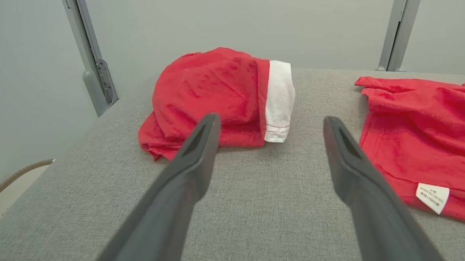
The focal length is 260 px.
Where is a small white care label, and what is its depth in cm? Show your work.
Pixel: (432, 194)
Edges: (416, 192), (446, 202)
Apparent size = sqrt((446 - 416)**2 + (202 - 192)**2) = 32 px
True size ~ 2.8 cm
Distance = focal length * true size / apparent size = 260 * 2.8 / 32 = 22.8 cm
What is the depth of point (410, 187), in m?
0.245
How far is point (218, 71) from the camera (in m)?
0.300
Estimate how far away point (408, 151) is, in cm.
28.0
